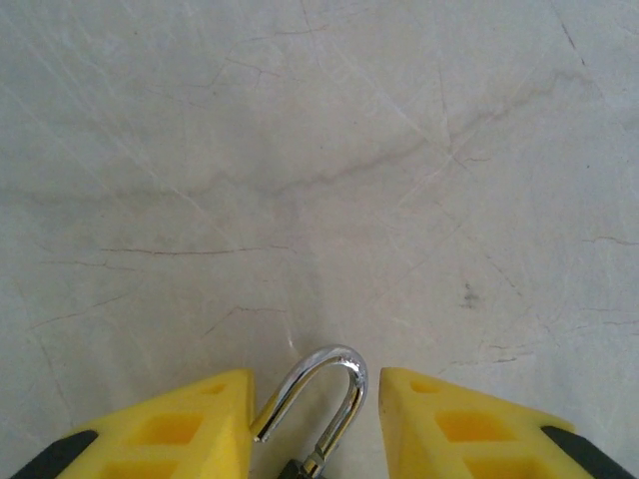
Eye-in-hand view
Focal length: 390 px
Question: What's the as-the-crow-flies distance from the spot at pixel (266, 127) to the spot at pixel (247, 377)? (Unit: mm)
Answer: 60 millimeters

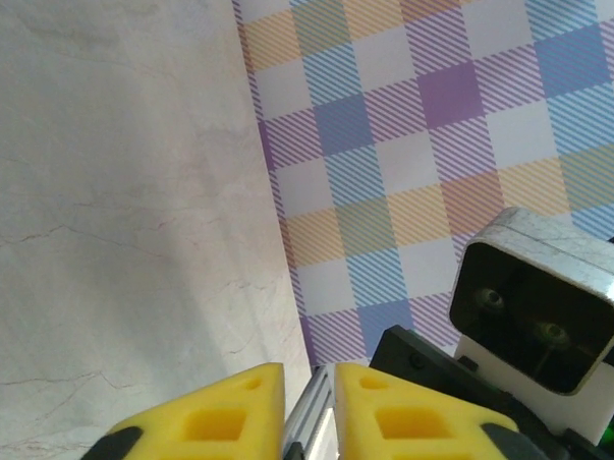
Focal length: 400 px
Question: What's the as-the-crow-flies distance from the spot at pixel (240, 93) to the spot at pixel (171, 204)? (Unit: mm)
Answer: 287 millimeters

